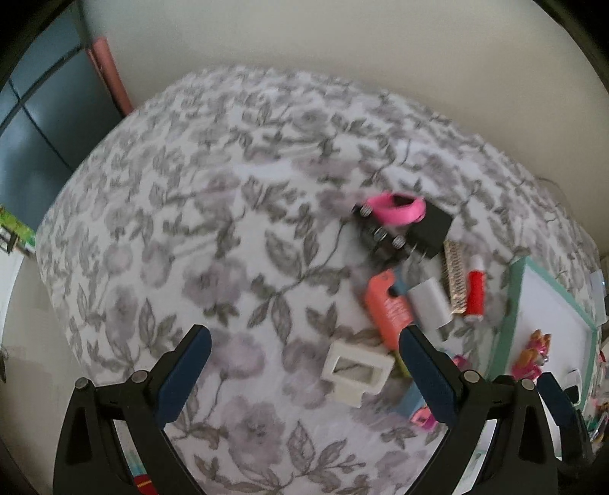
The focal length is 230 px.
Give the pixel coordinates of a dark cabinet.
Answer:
(42,124)

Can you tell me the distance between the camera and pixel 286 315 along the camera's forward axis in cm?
21.1

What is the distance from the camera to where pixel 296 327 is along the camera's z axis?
20.7 cm

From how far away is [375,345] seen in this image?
0.647ft

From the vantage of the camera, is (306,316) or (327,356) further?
(306,316)

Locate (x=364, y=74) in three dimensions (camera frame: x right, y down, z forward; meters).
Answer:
(0.131, -0.404, 0.373)

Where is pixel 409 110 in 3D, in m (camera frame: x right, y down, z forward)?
(0.197, -0.279, 0.335)

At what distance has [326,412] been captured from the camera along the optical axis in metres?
0.175

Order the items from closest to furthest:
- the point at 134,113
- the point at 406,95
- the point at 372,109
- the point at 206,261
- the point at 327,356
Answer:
the point at 327,356 → the point at 206,261 → the point at 372,109 → the point at 406,95 → the point at 134,113

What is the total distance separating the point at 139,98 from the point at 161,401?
149.7cm

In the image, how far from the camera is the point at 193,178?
0.282 meters

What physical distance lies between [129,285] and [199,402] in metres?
0.161

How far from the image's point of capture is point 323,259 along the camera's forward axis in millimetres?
231

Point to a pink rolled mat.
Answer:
(110, 72)

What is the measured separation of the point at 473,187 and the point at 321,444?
0.373 meters

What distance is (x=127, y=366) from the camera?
0.189 meters

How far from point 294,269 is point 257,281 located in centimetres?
3.8

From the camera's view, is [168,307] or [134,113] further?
[134,113]

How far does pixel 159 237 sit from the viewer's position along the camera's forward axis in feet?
0.817
